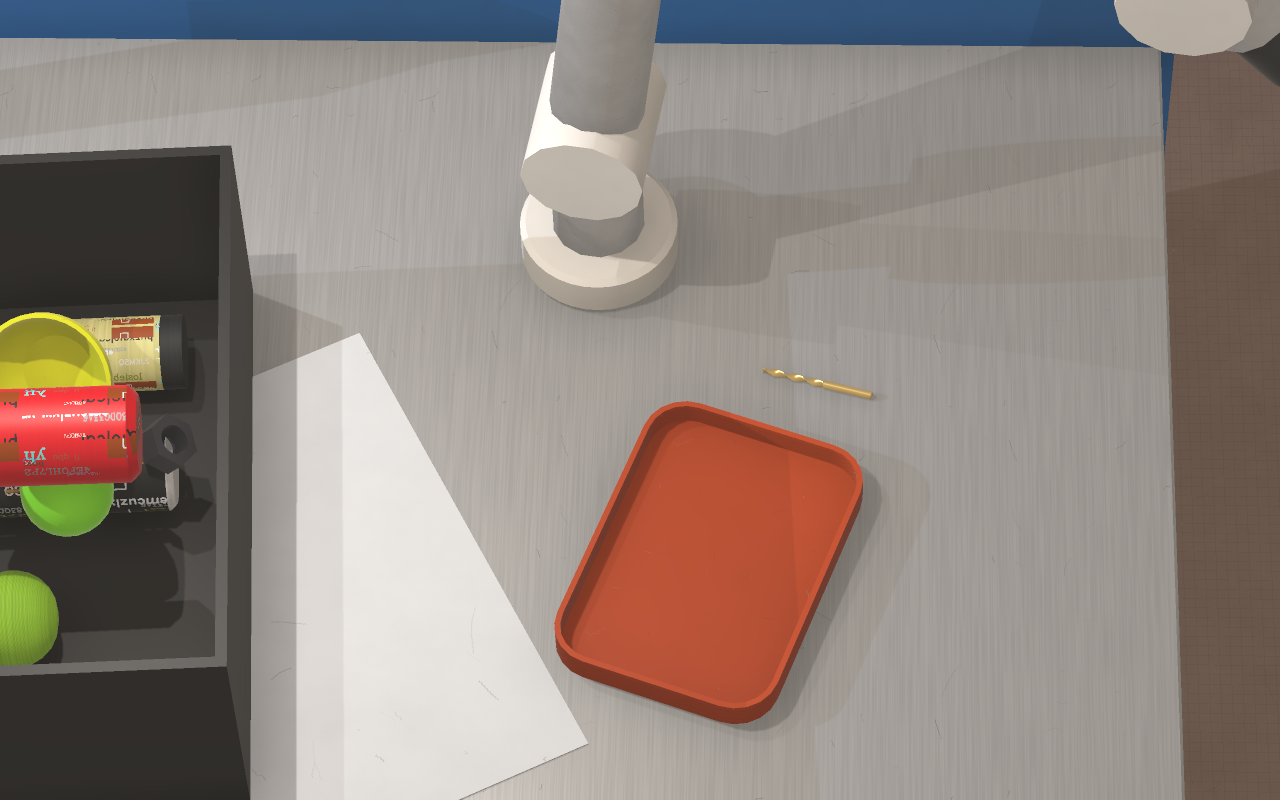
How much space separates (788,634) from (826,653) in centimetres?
2.8

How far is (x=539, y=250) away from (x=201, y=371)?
0.244 m

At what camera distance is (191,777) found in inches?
132.85

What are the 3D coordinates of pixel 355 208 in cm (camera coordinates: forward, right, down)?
(366.1, -19.8, -13.3)

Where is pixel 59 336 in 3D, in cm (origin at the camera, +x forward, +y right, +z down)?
(343.7, -37.9, -4.1)

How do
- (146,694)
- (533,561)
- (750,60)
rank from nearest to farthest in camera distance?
(146,694), (533,561), (750,60)

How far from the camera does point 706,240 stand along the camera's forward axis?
3.639 meters

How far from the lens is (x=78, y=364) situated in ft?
11.284

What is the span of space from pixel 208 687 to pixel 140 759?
0.100 metres

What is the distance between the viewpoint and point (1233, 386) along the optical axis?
14.089 ft

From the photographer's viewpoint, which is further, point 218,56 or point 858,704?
point 218,56

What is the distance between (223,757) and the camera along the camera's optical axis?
11.005 feet

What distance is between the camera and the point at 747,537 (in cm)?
350.1

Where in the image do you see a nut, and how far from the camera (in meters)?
(176, 438), 3.486 meters

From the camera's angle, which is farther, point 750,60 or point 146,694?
point 750,60

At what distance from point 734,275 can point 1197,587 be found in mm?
721

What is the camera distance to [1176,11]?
3.146 m

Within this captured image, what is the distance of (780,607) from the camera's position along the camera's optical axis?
3471 mm
